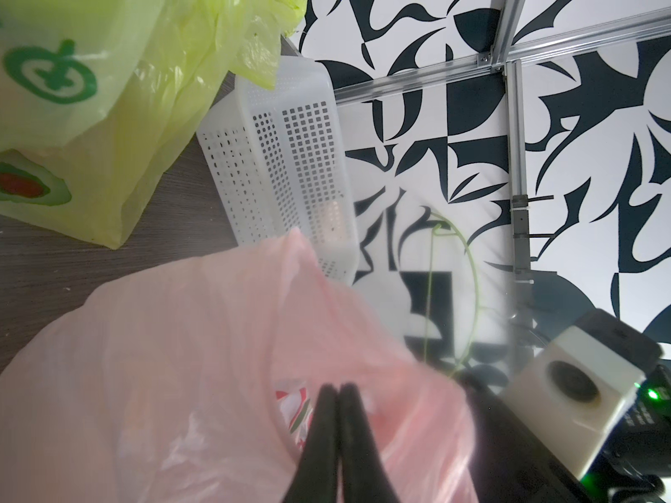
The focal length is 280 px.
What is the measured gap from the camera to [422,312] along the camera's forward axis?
75.5cm

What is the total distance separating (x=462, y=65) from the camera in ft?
2.232

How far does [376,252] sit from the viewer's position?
2.607ft

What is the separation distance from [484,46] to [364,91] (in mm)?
298

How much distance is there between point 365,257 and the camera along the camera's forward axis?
2.645ft

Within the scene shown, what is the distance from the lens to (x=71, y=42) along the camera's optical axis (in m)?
0.070

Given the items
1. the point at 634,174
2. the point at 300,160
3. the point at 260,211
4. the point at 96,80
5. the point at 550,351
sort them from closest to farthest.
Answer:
the point at 96,80 < the point at 550,351 < the point at 260,211 < the point at 300,160 < the point at 634,174

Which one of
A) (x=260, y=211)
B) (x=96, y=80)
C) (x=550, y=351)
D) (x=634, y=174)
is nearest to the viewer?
(x=96, y=80)

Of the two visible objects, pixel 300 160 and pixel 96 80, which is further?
pixel 300 160

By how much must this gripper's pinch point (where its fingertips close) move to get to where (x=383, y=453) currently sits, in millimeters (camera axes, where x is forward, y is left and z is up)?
(19, -19, -29)

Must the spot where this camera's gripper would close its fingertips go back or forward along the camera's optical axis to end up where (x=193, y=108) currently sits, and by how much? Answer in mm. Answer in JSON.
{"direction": "forward", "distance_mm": 67}

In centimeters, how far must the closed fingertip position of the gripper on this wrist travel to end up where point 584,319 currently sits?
12.7

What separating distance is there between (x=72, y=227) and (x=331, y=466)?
0.239 m

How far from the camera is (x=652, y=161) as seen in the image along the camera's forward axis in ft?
1.903

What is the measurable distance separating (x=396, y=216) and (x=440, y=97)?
30.7 centimetres

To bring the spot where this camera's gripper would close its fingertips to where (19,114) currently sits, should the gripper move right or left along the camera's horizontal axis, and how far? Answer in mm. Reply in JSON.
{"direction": "left", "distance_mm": 90}

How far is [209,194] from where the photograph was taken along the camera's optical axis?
0.346m

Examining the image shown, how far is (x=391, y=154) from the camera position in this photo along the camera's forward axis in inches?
30.42

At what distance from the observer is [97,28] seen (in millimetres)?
71

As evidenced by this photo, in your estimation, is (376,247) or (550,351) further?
(376,247)

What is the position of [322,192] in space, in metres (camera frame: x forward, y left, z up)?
(0.545, 0.025, 0.109)

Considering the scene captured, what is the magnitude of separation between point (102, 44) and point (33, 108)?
27 millimetres

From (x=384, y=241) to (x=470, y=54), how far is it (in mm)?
471

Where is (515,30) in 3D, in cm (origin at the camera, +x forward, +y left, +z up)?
(55.3, -36.1, 41.7)

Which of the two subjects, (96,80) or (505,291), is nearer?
(96,80)

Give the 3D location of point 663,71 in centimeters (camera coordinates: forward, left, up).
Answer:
(56.8, -67.5, 34.7)

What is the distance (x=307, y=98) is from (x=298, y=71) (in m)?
0.089
